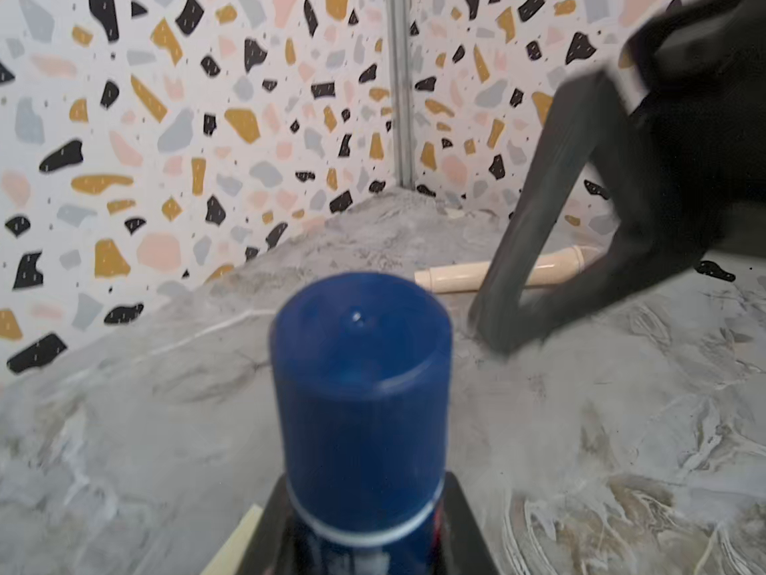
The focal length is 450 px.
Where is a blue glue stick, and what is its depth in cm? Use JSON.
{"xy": [362, 572], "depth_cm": 6.5}
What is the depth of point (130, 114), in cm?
54.9
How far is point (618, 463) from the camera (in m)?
0.368
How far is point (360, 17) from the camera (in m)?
0.765
